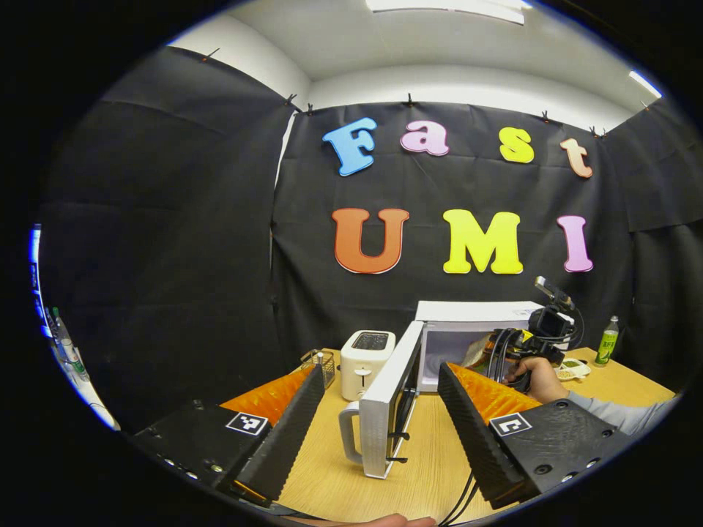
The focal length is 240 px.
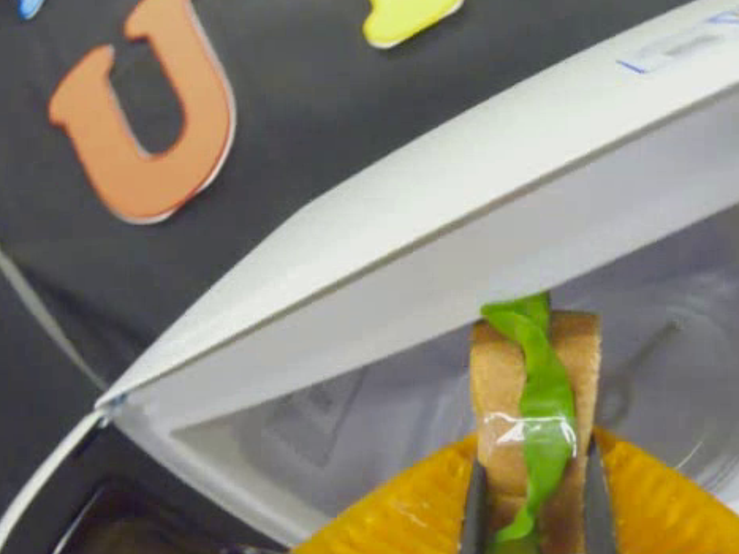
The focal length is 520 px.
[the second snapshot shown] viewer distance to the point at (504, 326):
125 mm.
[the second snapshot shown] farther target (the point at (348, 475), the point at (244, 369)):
The point at (348, 475).
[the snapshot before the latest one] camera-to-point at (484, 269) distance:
842 mm.
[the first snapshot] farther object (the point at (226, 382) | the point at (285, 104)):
The point at (285, 104).
